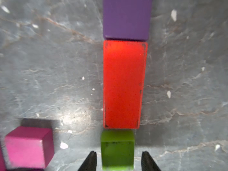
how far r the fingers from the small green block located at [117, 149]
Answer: 0.8 centimetres.
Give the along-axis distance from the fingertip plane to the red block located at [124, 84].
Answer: 0.9 centimetres.
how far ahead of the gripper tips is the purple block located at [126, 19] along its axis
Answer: 1.6 centimetres.
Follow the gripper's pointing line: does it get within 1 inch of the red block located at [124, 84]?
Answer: Nope.
